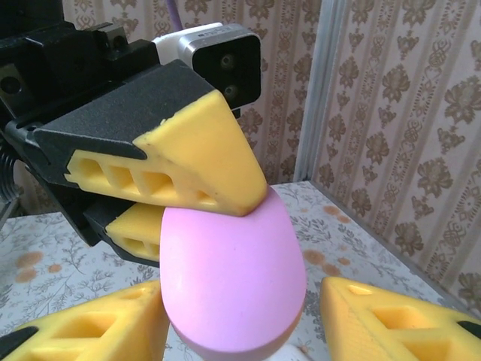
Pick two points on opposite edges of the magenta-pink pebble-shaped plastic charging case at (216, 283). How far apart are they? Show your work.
Real span ≈ 3.7 cm
Opposite edges: (162, 294), (304, 266)
Span in the image = √((304 - 162)² + (294 - 266)²) = 145 px
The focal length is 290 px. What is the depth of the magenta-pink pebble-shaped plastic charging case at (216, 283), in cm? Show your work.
Distance from the camera = focal length × real span / span in the image = 290 × 3.7 / 145 = 7.4 cm
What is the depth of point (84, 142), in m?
0.083
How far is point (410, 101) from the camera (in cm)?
54.9
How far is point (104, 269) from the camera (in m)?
0.485
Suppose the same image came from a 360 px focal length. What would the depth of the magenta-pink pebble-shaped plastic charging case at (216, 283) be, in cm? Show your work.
Distance from the camera = focal length × real span / span in the image = 360 × 3.7 / 145 = 9.2 cm
